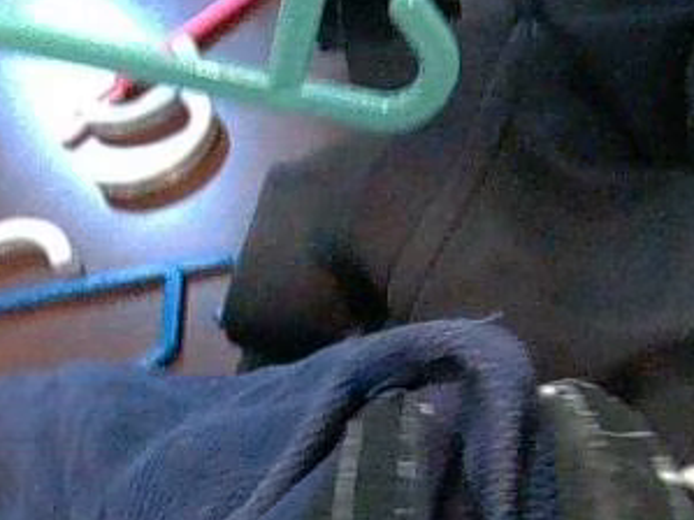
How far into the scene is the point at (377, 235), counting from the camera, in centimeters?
23.9 cm
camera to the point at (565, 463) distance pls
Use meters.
0.087 m
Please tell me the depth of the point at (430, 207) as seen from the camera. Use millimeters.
238 mm
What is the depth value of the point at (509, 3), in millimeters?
271 mm
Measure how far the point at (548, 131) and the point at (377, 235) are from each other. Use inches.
2.0 in
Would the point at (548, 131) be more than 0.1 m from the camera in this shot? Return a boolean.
true
